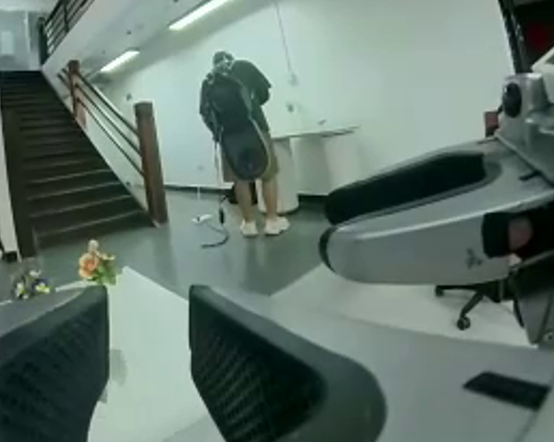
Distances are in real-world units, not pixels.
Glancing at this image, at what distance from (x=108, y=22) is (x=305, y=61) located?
2.30 meters

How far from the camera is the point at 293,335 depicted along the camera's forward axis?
0.09m

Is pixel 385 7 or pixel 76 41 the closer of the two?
pixel 385 7

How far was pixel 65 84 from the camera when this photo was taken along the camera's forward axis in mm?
3968

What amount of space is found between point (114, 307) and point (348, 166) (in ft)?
7.89

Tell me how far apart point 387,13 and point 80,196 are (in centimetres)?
339.5

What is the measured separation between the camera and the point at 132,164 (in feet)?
10.79

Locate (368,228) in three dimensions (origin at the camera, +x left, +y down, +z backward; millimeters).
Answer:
(-41, 4, -158)

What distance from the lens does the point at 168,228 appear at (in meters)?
3.02

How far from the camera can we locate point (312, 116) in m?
3.18

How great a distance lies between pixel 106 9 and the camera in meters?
2.74

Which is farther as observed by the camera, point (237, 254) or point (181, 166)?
point (181, 166)

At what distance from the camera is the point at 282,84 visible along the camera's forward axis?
10.634ft

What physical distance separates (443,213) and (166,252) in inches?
98.69

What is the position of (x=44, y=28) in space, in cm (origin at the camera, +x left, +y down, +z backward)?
(423.9, -356.9, -427.5)

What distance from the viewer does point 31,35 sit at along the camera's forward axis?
431.9 centimetres

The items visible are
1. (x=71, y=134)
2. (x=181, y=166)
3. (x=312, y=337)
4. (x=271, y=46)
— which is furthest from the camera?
(x=181, y=166)

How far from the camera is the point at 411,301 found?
6.993 ft

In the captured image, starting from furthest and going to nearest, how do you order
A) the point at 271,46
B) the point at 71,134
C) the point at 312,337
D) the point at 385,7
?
the point at 71,134, the point at 271,46, the point at 385,7, the point at 312,337

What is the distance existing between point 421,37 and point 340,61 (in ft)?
2.42

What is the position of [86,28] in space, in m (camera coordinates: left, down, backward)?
(2.258, -2.378, -3.067)

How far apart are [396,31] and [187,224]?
2.52m

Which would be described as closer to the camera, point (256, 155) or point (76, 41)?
point (256, 155)
